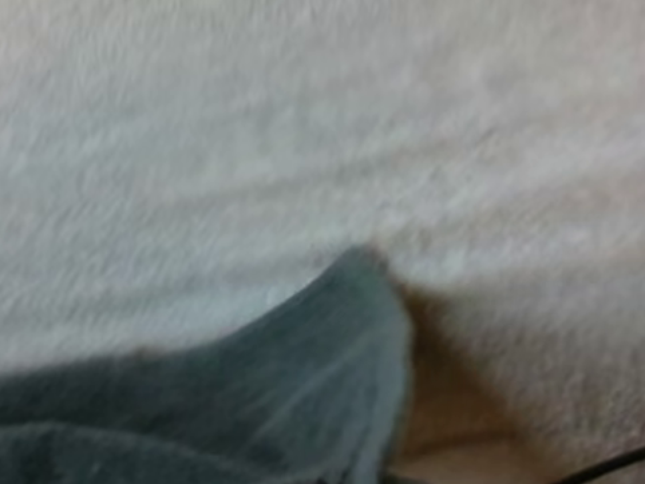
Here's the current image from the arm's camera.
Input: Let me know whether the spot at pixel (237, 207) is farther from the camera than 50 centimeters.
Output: No
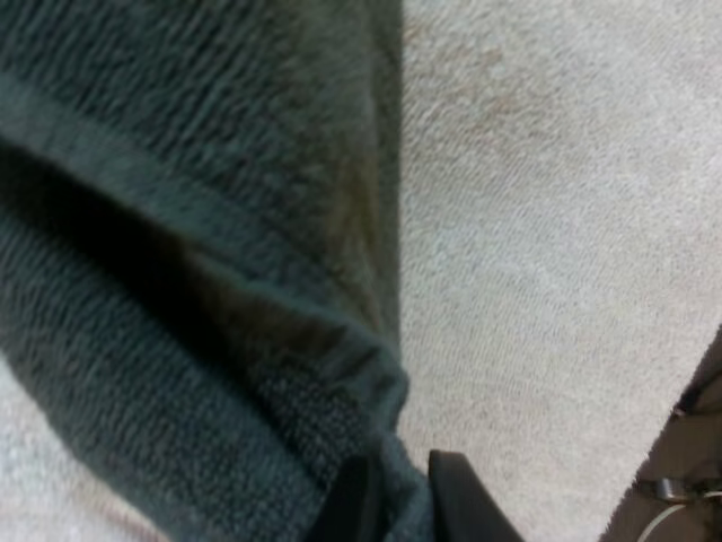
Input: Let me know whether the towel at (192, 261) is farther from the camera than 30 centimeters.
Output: No
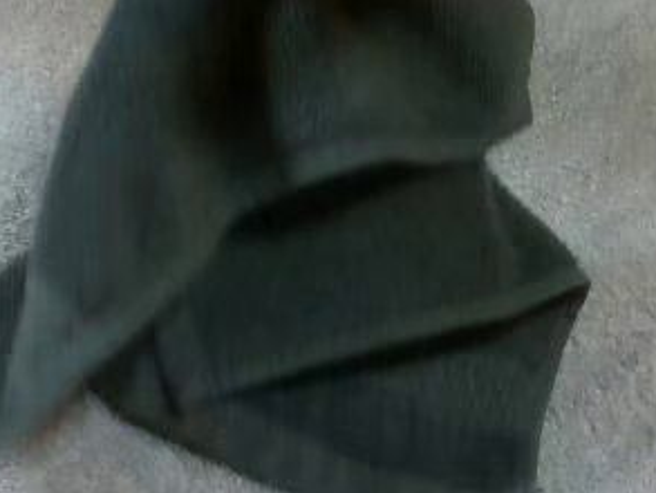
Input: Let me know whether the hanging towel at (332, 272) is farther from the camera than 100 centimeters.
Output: No
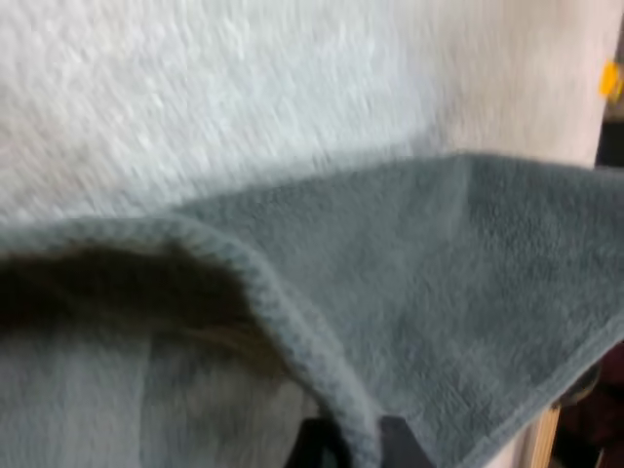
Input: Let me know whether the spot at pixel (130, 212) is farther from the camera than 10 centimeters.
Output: Yes
